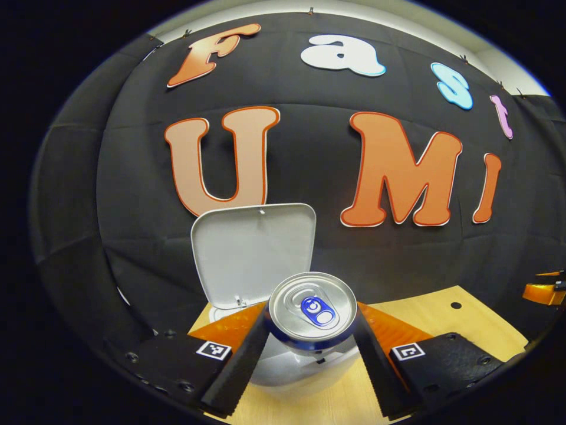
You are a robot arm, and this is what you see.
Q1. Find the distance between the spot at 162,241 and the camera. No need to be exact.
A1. 50 cm

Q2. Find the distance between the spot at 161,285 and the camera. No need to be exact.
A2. 56 cm

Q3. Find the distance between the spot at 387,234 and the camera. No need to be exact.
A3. 47 cm

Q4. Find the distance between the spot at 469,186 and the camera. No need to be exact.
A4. 38 cm

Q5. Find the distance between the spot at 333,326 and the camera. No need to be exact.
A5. 10 cm

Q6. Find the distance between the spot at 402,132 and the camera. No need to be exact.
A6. 36 cm

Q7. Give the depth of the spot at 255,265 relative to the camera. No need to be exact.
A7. 31 cm

